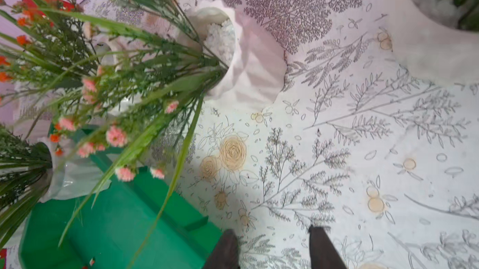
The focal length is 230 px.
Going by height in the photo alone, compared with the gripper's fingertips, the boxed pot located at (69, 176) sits higher.
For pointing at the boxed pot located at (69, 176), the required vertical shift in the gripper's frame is down.
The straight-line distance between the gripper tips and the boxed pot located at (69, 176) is 36.4 centimeters.
